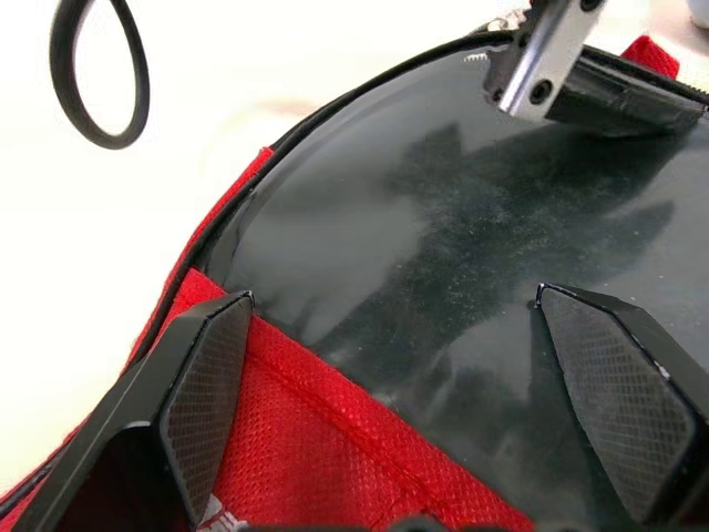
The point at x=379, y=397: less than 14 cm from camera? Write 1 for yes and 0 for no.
1
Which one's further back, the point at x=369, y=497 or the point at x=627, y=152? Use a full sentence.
Of the point at x=369, y=497 and the point at x=627, y=152, the one with the larger depth is the point at x=627, y=152.
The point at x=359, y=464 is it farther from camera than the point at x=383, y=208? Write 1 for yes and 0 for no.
0
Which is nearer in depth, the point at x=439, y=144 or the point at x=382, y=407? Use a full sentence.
Comparing the point at x=439, y=144 and the point at x=382, y=407, the smaller distance from the camera belongs to the point at x=382, y=407.
